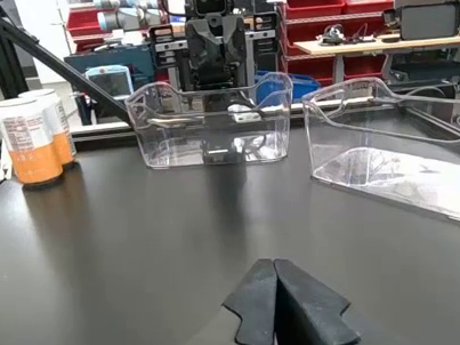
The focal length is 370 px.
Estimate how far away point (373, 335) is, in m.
0.063
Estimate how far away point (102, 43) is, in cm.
320.6
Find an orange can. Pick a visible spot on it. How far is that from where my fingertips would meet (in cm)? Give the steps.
Where the fingertips would meet: at (273, 271), depth ≈ 10.9 cm
Orange can: at (55, 114), depth ≈ 58.2 cm
Forward = object depth - fingertip depth = 58.2 - 10.9 = 47.3 cm
Right of the fingertips ≈ -29.8 cm
Down from the fingertips ≈ -16.6 cm
Straight-line distance = sqrt(forward^2 + right^2 + down^2) = sqrt(47.3^2 + (-29.8)^2 + (-16.6)^2) = 58.3 cm
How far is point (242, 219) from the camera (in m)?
0.433
